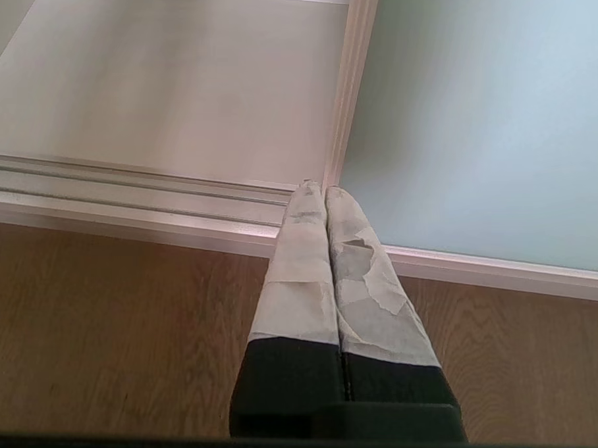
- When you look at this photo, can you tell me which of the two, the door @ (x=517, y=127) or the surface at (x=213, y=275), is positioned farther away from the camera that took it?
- the surface at (x=213, y=275)
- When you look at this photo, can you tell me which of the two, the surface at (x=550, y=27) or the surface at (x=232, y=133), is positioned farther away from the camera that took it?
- the surface at (x=232, y=133)
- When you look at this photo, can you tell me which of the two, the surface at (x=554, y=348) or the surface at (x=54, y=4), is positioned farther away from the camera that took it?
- the surface at (x=54, y=4)
